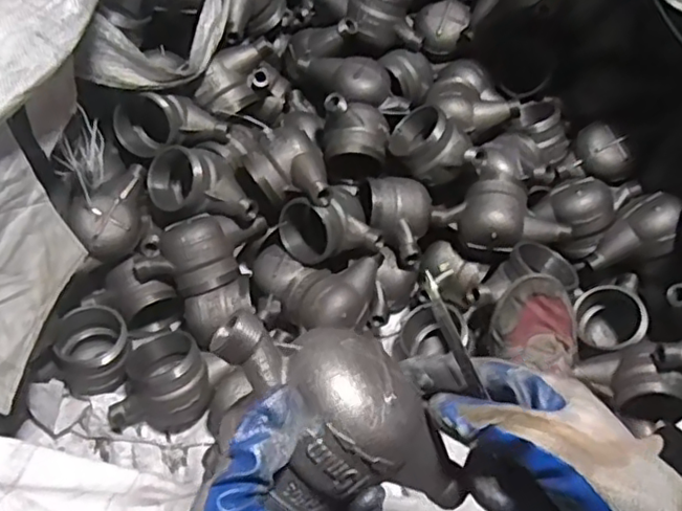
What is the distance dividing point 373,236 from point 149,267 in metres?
0.258

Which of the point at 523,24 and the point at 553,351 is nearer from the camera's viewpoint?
the point at 553,351

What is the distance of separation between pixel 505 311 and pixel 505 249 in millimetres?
103

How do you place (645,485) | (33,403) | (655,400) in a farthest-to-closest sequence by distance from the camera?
(33,403), (655,400), (645,485)

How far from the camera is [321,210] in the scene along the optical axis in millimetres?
704

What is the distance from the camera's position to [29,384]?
0.692 m

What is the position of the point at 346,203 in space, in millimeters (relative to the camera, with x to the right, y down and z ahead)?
(6, -59, 723)

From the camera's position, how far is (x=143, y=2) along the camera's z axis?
2.634 feet

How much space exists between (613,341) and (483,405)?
54.3 cm

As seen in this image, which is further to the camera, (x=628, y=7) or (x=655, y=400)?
(x=628, y=7)

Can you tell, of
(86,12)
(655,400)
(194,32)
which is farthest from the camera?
(194,32)

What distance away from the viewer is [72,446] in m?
0.702

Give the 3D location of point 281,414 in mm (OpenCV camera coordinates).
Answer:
(-26, 70, 277)

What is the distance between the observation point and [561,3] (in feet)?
2.557

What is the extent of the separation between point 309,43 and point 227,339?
642 mm

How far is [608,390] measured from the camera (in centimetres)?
66.6

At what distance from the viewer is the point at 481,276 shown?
2.532 feet

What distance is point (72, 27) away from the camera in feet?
1.704

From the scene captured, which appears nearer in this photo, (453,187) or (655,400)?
(655,400)

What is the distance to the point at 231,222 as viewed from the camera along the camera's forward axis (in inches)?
29.33

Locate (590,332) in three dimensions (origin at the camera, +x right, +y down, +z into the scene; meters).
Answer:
(0.313, 0.097, 0.793)

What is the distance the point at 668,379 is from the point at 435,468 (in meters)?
0.415

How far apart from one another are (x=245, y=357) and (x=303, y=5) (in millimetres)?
729
